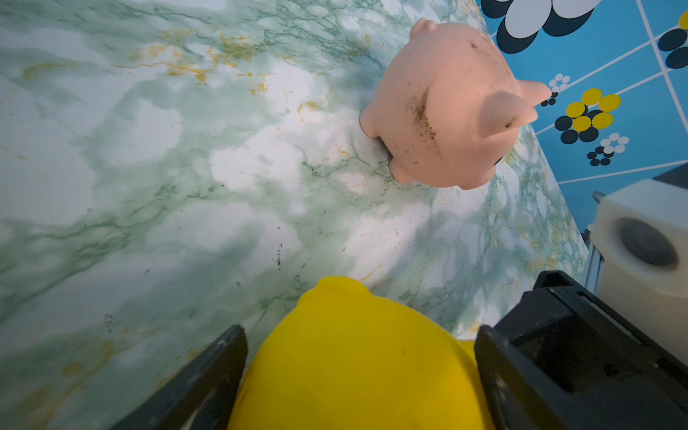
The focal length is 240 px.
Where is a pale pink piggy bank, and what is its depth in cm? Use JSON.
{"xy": [448, 112], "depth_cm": 15.4}
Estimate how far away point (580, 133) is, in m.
0.485
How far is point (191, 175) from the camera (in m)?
0.127
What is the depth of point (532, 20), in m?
0.476
